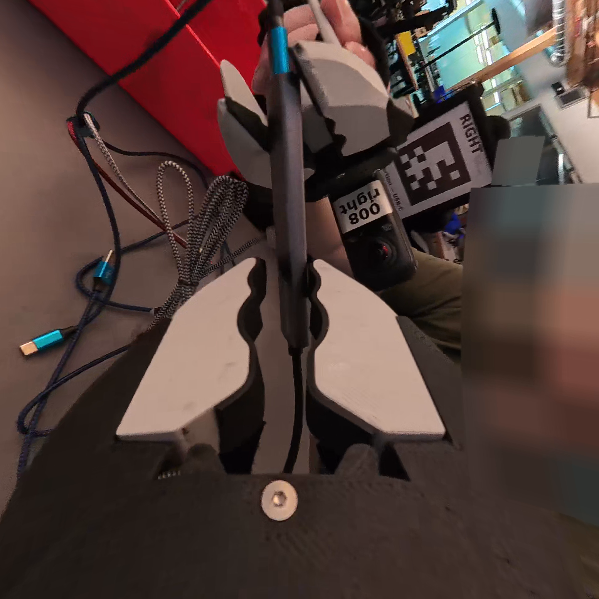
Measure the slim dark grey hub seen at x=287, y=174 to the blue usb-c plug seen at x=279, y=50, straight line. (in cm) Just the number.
4.1

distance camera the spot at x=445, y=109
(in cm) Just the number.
72.9

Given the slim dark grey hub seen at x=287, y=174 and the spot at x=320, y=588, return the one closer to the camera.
spot at x=320, y=588

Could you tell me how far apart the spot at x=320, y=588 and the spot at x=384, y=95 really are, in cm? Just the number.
15.4

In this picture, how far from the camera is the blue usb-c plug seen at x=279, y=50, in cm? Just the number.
10.4

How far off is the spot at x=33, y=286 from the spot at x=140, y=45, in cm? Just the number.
22.2

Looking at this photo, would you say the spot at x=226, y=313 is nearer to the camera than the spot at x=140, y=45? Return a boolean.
True

